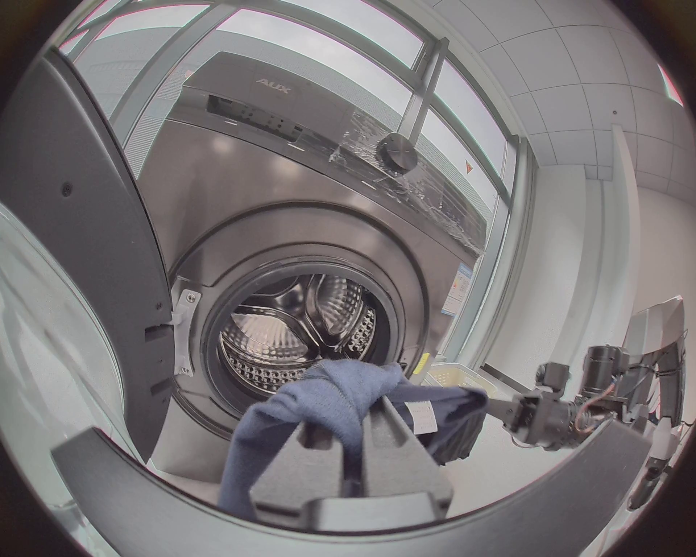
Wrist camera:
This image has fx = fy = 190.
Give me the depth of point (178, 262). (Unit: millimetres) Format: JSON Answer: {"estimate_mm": 173}
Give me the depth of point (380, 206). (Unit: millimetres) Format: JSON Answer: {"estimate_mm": 249}
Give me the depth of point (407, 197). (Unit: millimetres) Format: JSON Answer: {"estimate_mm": 259}
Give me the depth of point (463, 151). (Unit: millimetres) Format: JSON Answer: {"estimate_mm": 1308}
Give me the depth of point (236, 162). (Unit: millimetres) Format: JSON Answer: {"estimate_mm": 170}
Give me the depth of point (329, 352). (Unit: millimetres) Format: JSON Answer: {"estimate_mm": 627}
